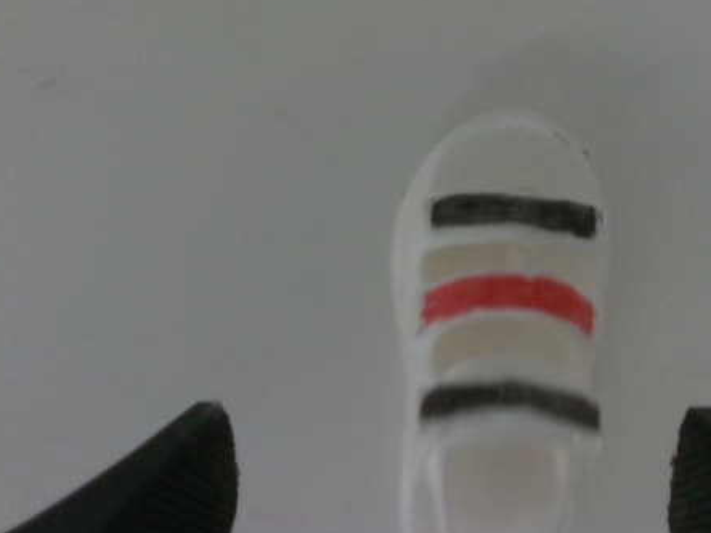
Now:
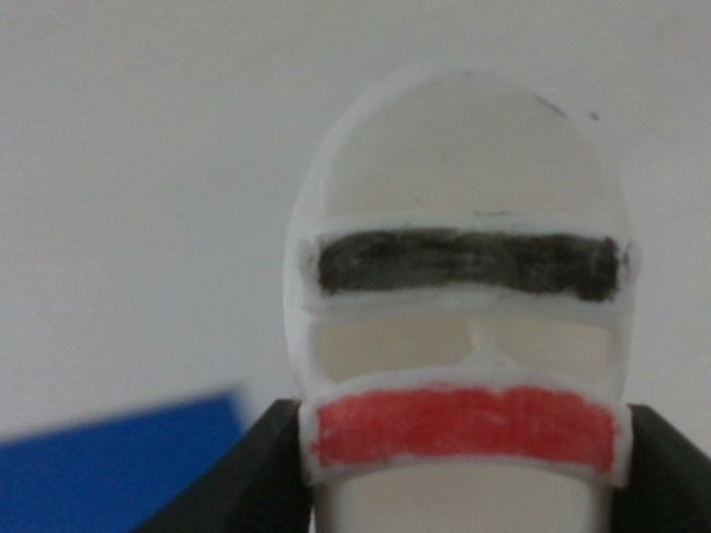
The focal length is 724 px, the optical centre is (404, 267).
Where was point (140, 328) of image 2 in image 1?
out of view
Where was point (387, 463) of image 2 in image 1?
moved
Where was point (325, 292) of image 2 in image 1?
moved
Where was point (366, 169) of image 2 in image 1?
moved
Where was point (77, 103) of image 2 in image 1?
out of view
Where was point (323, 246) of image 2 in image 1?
moved
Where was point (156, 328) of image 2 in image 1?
out of view
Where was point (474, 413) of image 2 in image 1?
moved
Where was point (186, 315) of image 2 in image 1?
out of view
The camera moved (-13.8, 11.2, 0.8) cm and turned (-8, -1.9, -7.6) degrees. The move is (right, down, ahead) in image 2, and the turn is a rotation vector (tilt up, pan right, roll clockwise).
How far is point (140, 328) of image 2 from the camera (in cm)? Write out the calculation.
In image 1: out of view, so can't triangulate
Depth by eye ≈ 23.4 cm
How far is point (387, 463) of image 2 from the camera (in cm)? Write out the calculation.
In image 1: it moved, so can't triangulate
Depth by eye ≈ 9.0 cm
